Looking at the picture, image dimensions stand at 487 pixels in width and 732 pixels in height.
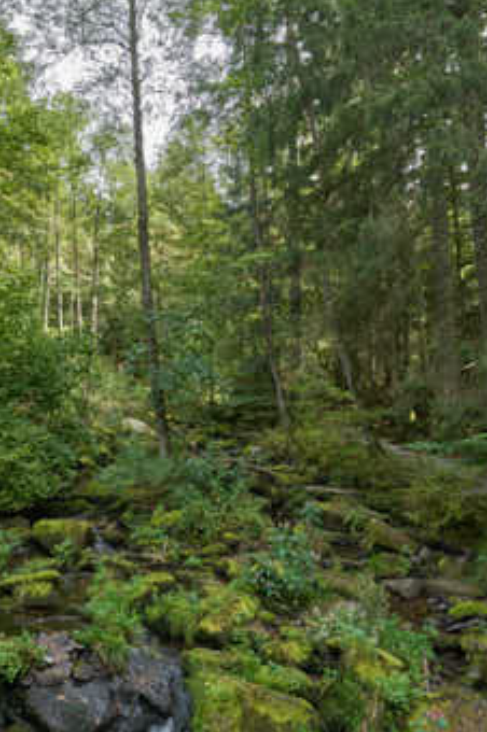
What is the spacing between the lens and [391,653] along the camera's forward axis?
18.5 ft

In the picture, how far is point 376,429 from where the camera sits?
41.3ft

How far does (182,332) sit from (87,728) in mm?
6527

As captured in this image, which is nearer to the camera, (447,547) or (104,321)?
(447,547)

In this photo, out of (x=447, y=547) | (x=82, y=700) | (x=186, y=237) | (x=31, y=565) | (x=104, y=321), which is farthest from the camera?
(x=104, y=321)

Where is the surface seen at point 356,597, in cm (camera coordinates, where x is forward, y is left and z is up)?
(669, -120, -276)

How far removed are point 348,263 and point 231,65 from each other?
4702 millimetres

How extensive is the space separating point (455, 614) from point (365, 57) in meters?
7.21

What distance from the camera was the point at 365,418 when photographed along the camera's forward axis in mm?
10189

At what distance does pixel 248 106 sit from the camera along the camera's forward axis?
991 cm

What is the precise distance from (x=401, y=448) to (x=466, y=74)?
6201mm

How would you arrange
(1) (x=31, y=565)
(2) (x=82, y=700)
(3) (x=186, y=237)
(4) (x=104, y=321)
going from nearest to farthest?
(2) (x=82, y=700) → (1) (x=31, y=565) → (3) (x=186, y=237) → (4) (x=104, y=321)

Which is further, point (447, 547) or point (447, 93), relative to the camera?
point (447, 547)

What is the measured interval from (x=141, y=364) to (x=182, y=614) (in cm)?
533

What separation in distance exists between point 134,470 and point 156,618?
3730 millimetres

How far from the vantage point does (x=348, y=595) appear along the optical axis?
269 inches

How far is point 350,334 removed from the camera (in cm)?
978

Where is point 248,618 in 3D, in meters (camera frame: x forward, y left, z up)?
(6.15, 0.04, -2.89)

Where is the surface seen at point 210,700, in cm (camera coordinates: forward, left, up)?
(474, 37, -300)

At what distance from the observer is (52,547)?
791 cm

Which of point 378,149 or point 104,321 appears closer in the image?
point 378,149

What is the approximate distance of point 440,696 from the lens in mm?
4948

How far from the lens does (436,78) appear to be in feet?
22.7
